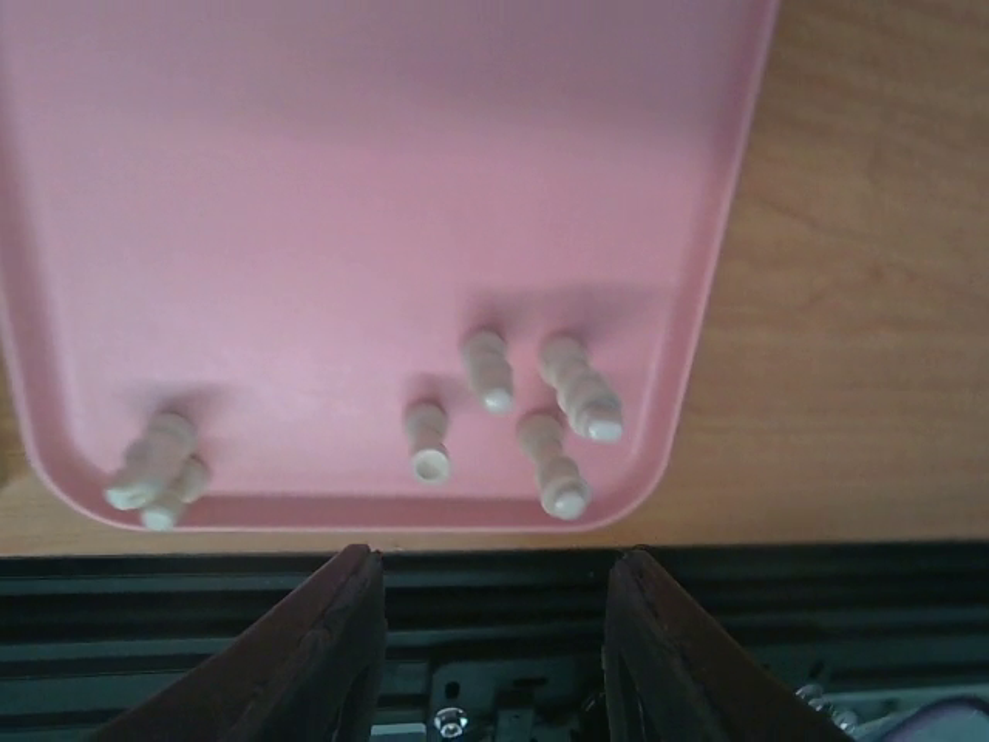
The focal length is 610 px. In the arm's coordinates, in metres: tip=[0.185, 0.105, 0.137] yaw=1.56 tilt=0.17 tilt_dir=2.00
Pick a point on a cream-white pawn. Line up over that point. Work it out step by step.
Cream-white pawn: pixel (564, 493)
Spot straight below the gripper: (449, 335)
Offset right in the image ≈ 0.031 m
Offset up in the image ≈ -0.038 m
Image right, in the arm's axes = (cos(yaw), sin(yaw)) = (cos(1.56), sin(1.56)) = (0.011, 1.000)
Image up, in the arm's axes = (-sin(yaw), cos(yaw)) = (-1.000, 0.011)
Move = offset right * image right + offset up * image up = 0.031 * (0.011, 1.000) + (-0.038) * (-1.000, 0.011) = (0.038, 0.031) m
Target = tip + move = (0.185, 0.105) + (0.038, 0.031) = (0.223, 0.136) m
Distance to move = sqrt(0.038^2 + 0.031^2) = 0.049 m
Lined up to begin with (within 0.02 m)? 0.049 >= 0.02, so no
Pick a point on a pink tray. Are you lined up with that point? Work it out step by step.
Pink tray: pixel (269, 201)
Spot straight below the gripper: (449, 335)
Offset right in the image ≈ -0.055 m
Offset up in the image ≈ 0.047 m
Image right, in the arm's axes = (cos(yaw), sin(yaw)) = (cos(1.56), sin(1.56)) = (0.011, 1.000)
Image up, in the arm's axes = (-sin(yaw), cos(yaw)) = (-1.000, 0.011)
Move = offset right * image right + offset up * image up = -0.055 * (0.011, 1.000) + 0.047 * (-1.000, 0.011) = (-0.048, -0.054) m
Target = tip + move = (0.185, 0.105) + (-0.048, -0.054) = (0.137, 0.051) m
Distance to move = sqrt((-0.048)^2 + (-0.054)^2) = 0.072 m
Lined up (within 0.02 m)? 0.072 >= 0.02, so no
